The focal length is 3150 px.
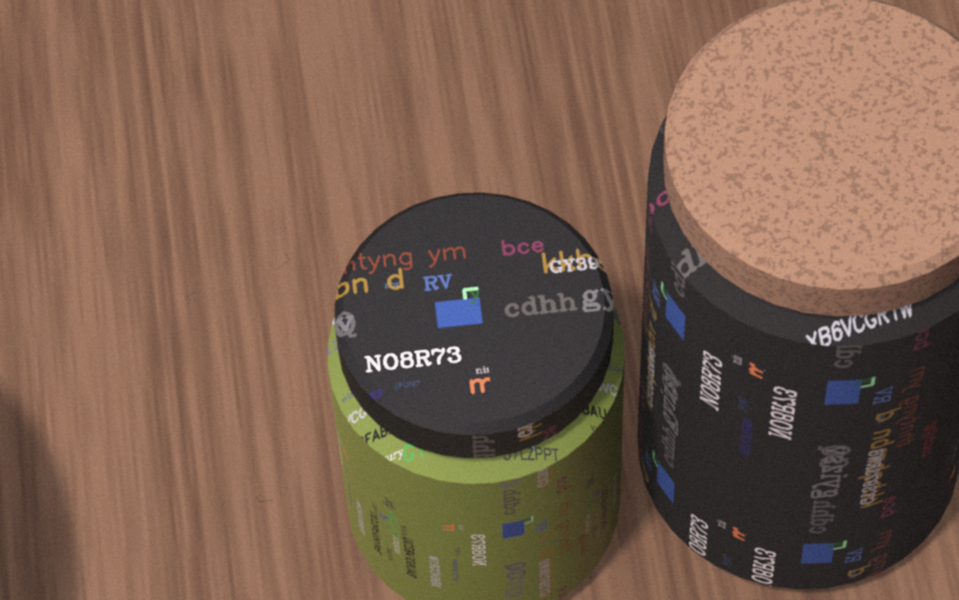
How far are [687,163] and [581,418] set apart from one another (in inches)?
2.86

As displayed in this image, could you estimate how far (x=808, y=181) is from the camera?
65.3cm

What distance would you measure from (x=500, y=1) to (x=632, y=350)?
114mm

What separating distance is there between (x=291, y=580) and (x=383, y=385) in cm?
10.3

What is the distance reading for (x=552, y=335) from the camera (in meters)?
0.690

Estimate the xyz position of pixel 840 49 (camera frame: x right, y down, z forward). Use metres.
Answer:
(0.077, -0.053, 0.669)

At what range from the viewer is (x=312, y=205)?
82.5 cm

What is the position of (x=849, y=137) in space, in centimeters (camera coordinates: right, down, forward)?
(7.7, -3.4, 65.8)

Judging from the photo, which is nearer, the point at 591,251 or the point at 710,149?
the point at 710,149

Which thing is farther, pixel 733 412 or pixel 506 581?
pixel 506 581

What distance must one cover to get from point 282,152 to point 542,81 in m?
0.072

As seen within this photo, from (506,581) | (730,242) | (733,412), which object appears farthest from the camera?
(506,581)

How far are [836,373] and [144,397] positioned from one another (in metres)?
0.208

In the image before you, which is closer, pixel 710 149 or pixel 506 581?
pixel 710 149

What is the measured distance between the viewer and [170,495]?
0.784 metres

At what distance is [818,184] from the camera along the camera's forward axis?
653mm

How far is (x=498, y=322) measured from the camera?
692 millimetres

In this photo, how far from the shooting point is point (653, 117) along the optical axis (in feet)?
2.744

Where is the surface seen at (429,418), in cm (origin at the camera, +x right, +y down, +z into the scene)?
(-1.1, 2.6, 68.1)

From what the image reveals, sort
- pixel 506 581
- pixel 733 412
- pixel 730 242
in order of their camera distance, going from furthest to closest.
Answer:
pixel 506 581
pixel 733 412
pixel 730 242

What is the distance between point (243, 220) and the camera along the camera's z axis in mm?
823

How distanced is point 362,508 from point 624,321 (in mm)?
103

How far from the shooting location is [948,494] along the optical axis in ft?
2.499
